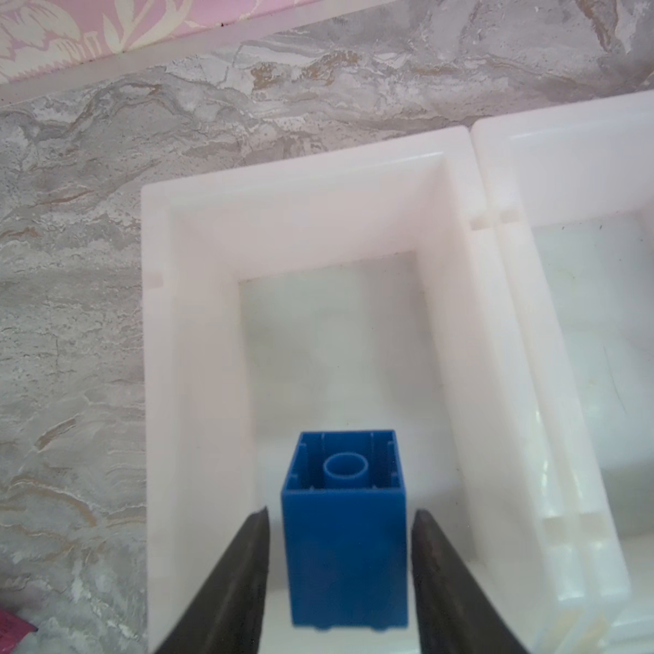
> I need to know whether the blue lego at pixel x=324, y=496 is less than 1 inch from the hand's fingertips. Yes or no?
yes
